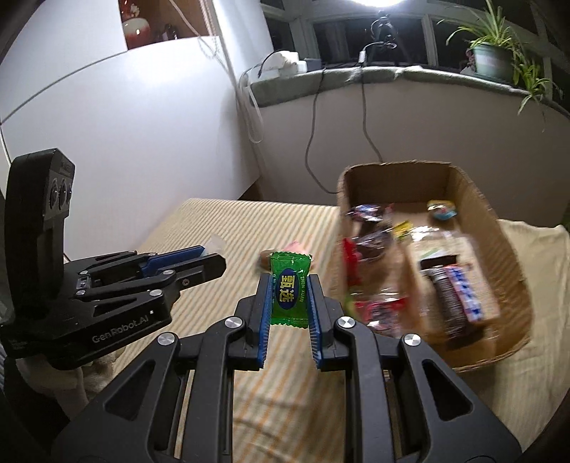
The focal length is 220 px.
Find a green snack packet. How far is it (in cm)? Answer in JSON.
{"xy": [289, 267], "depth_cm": 12.5}
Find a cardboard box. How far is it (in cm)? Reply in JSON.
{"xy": [408, 183], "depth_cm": 27.6}
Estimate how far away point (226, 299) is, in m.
0.242
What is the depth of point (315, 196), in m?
0.696
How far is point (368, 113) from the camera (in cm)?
47.1
